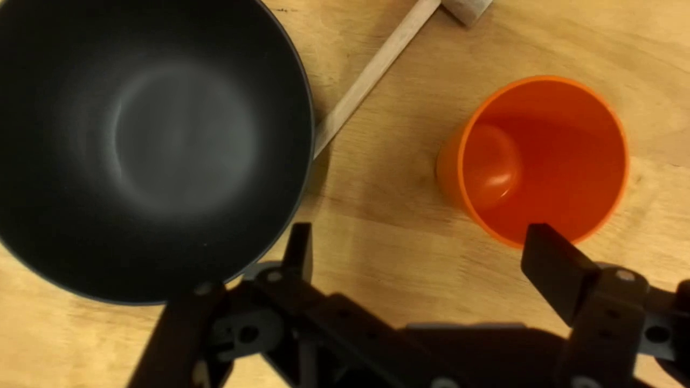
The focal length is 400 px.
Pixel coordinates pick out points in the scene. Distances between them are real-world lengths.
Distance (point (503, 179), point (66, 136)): 27cm
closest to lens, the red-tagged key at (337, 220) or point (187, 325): can't see any red-tagged key
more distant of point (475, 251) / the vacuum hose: vacuum hose not visible
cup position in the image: (544, 156)
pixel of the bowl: (184, 139)
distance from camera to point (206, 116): 25cm
